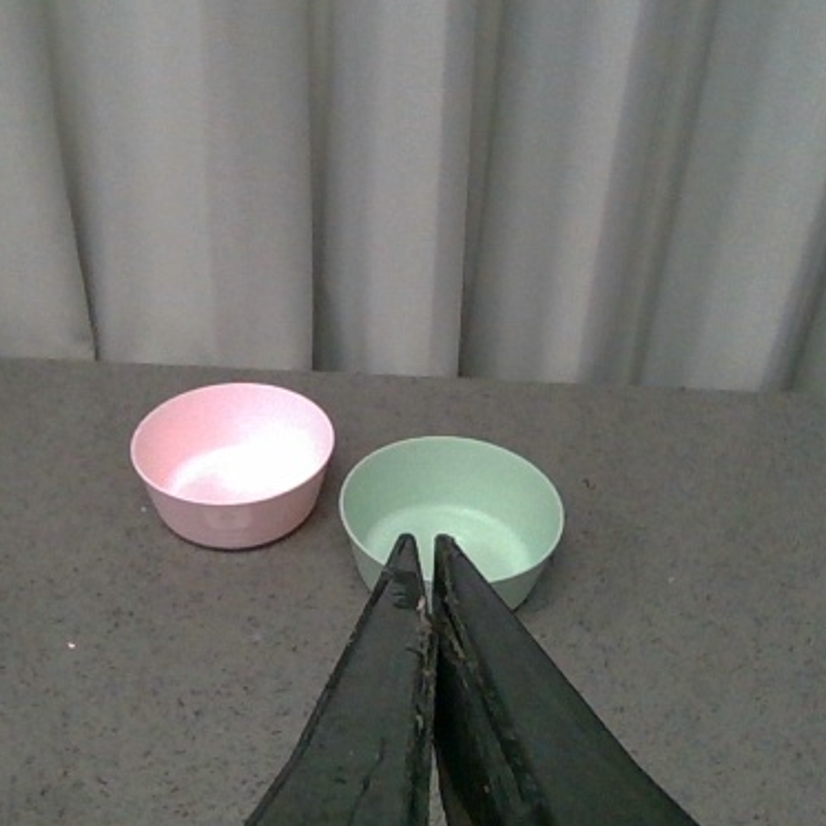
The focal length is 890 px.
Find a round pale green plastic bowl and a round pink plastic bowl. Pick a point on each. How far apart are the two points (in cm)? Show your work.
Round pale green plastic bowl: at (472, 492), depth: about 52.1 cm
Round pink plastic bowl: at (226, 455), depth: about 57.8 cm
Difference in the image plane: about 15.2 cm
Depth difference = 57.8 - 52.1 = 5.7 cm
Distance = sqrt(difference in the image plane^2 + depth difference^2) = sqrt(15.2^2 + 5.7^2) = 16.2 cm
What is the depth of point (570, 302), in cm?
65.9
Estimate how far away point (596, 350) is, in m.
0.680
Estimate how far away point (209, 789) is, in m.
0.378
